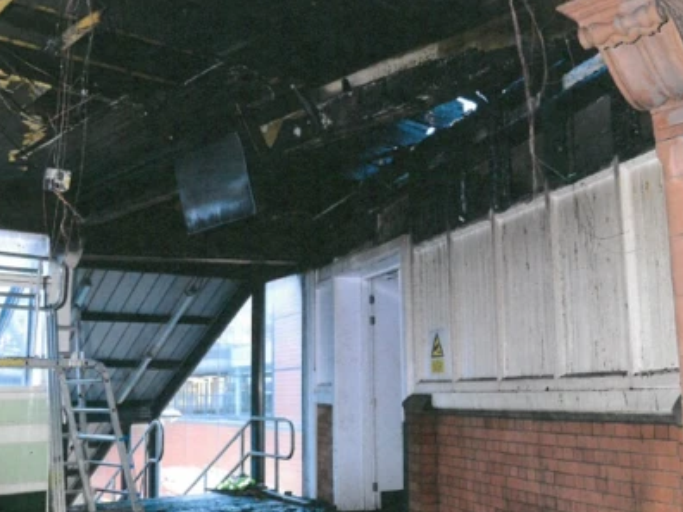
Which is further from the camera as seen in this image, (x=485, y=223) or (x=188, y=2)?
(x=485, y=223)

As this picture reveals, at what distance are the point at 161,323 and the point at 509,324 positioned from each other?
7.89m

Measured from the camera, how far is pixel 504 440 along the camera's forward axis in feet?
19.6

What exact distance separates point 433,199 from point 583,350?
8.25 ft

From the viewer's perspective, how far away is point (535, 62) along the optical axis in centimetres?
479

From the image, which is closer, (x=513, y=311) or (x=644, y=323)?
(x=644, y=323)

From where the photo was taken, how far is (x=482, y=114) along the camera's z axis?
6.33 m

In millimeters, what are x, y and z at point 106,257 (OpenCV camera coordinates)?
(-3022, 18, 9568)

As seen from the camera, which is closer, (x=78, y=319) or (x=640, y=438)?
(x=640, y=438)

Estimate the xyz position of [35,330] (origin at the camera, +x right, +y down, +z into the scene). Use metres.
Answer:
(-3.54, 0.86, 8.69)

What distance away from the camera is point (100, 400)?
13.7 m

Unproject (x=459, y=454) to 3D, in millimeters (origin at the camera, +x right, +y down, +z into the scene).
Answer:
(1086, 1813, 6586)

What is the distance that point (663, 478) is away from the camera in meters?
4.37

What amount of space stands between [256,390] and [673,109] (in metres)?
8.90

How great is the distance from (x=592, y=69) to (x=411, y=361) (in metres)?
3.51

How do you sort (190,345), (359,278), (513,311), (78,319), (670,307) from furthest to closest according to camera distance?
(190,345)
(78,319)
(359,278)
(513,311)
(670,307)

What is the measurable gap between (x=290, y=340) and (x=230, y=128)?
5.26 m

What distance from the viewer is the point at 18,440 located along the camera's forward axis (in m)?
8.46

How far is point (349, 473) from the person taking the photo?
28.7ft

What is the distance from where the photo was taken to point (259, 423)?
11.2m

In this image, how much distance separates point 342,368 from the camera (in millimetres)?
8901

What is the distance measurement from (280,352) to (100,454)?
6.37m

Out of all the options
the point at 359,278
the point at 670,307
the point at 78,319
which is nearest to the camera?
the point at 670,307
